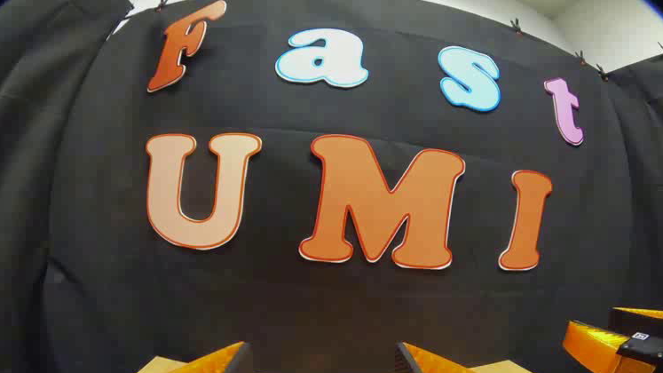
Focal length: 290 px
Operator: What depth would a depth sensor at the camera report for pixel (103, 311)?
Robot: 52.2 centimeters.
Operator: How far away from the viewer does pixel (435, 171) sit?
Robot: 67.3 centimeters.
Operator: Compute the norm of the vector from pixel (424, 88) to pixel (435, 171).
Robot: 27.7 centimeters.
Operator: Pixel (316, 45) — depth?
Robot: 74.8 centimeters.
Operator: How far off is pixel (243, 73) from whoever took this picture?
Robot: 70.6 centimeters.
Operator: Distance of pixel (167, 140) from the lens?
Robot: 65.4 centimeters.
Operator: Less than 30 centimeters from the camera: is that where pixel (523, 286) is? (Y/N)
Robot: N.
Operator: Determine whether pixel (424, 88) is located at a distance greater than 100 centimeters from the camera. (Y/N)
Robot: N.
